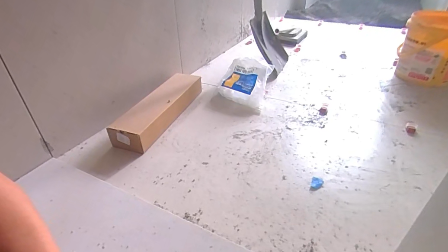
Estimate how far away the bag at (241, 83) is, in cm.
97.2
